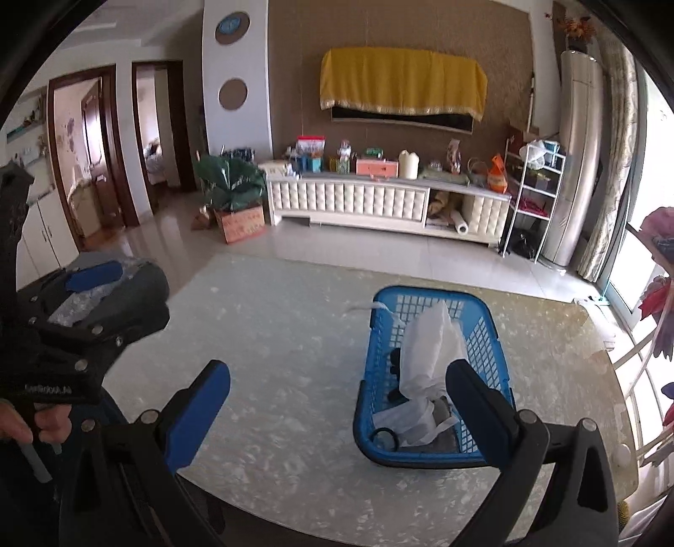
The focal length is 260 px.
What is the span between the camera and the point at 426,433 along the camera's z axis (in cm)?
24.2

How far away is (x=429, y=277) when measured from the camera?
1.34 meters

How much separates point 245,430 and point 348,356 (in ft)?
0.70

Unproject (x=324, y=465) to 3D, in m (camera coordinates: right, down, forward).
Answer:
(-0.020, 0.236, 0.282)

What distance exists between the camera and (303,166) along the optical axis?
5.116 ft

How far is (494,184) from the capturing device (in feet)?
4.38

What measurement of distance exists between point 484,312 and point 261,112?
2061 mm

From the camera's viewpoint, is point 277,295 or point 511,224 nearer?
point 277,295

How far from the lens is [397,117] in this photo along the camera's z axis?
1.44 metres

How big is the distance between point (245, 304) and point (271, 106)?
1.82 metres

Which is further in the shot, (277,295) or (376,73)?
(376,73)

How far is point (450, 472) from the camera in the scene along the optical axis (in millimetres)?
258

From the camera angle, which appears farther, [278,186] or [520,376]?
[278,186]

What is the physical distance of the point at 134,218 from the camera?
2.17 m

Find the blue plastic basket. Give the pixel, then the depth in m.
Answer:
(379, 421), 0.305 m

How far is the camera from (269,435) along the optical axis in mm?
315

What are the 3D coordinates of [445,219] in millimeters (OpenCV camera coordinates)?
(751, -475, 1670)

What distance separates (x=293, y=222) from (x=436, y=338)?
5.698ft
